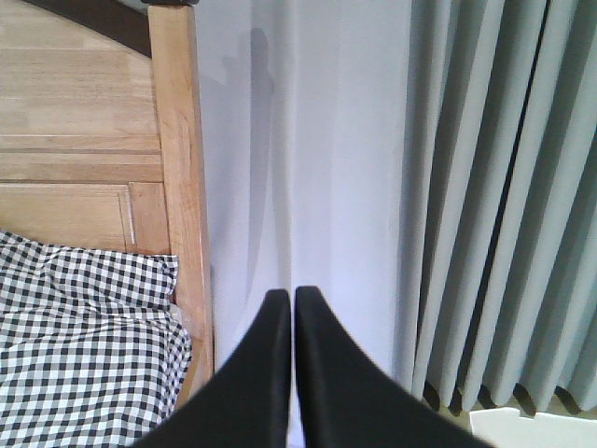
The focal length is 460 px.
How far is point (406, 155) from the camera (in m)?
0.988
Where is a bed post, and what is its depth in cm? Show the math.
Position in the image: (179, 177)
Endpoints: (165, 205), (204, 203)
Apparent span = sqrt((204 - 165)**2 + (205 - 203)**2) = 39 px
True span ~ 7.0 cm
Depth = focal length * true span / apparent span = 460 * 7.0 / 39 = 82.6 cm
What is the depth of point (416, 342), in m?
1.197
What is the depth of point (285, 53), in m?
0.827
